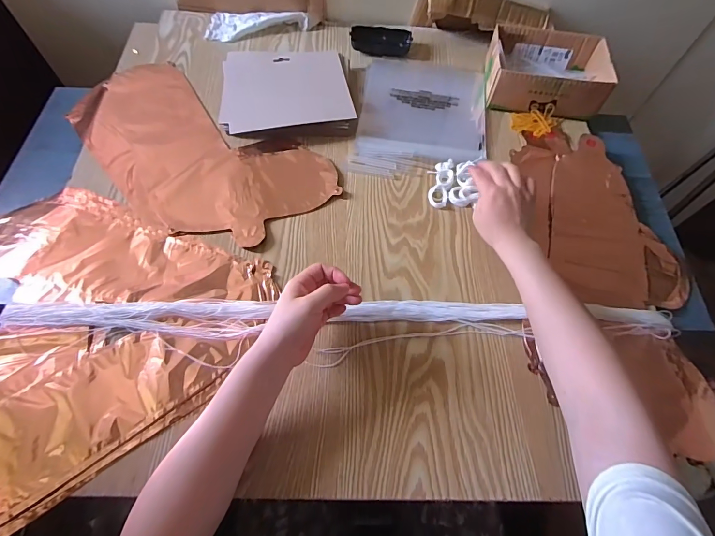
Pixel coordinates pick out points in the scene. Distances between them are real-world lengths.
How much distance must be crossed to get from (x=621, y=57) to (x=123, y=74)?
39.97 inches

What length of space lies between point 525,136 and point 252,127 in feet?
1.440

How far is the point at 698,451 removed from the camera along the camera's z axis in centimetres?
43.4

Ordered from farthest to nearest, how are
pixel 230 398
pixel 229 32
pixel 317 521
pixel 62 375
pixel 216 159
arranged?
pixel 229 32 → pixel 216 159 → pixel 317 521 → pixel 62 375 → pixel 230 398

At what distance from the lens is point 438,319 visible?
0.480 metres

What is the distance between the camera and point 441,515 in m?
0.498

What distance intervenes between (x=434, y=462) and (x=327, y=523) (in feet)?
0.674

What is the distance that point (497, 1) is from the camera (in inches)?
27.81

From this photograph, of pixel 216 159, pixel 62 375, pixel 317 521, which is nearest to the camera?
pixel 62 375

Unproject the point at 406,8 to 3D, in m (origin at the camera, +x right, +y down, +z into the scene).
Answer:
(0.095, -0.507, 0.759)

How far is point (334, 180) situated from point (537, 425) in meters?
0.416

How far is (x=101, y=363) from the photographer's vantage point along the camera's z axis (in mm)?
441

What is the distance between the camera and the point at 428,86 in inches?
26.75

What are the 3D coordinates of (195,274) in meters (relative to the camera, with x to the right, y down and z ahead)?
(-0.209, 0.009, 0.501)

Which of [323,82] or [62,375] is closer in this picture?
[62,375]

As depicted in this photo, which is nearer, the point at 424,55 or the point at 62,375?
the point at 62,375

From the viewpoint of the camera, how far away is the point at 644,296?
533mm

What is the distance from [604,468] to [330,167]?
19.03 inches

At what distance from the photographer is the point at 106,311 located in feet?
1.494

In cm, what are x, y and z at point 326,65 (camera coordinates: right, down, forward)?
(-5.3, -34.5, 65.9)

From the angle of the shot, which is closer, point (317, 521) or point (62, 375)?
point (62, 375)

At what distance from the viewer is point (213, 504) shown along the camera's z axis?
350 millimetres

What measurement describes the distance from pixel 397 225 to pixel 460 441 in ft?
0.940
